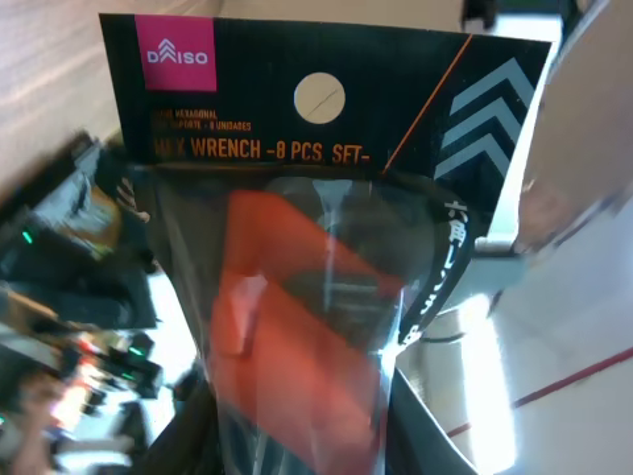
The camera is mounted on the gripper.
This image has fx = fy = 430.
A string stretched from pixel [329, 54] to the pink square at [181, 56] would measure 2.8 centimeters.
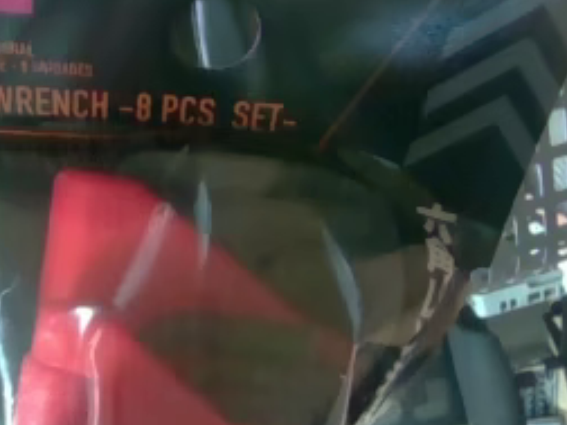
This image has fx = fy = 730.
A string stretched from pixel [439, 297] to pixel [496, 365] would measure 266.8 centimeters.
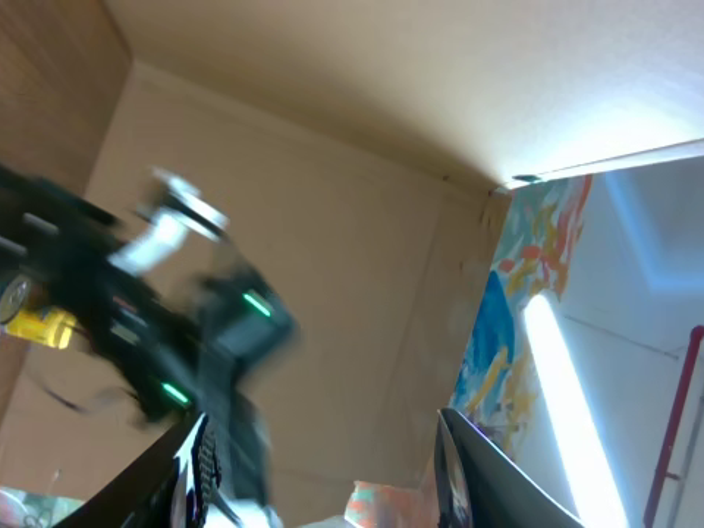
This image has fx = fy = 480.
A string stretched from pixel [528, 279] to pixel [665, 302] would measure 74.0 centimeters.
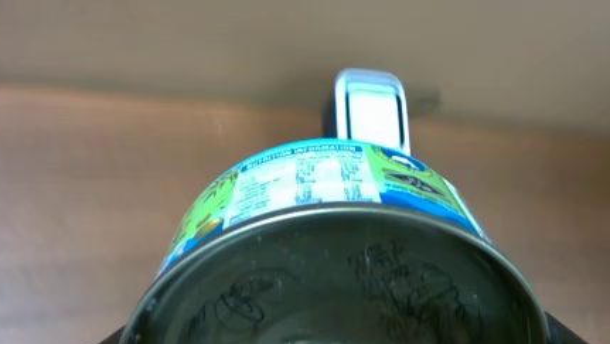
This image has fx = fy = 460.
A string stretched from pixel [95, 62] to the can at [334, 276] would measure 50.4 centimeters.
